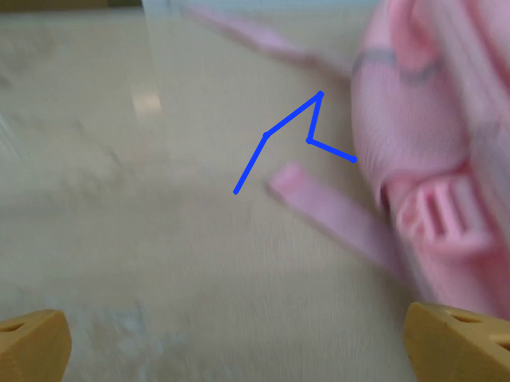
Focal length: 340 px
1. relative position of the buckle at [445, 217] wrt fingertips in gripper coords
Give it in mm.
87 mm to the right, 5 mm up, 50 mm forward
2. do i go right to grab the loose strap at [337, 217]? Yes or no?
Yes
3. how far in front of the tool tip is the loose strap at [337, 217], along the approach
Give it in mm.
97 mm
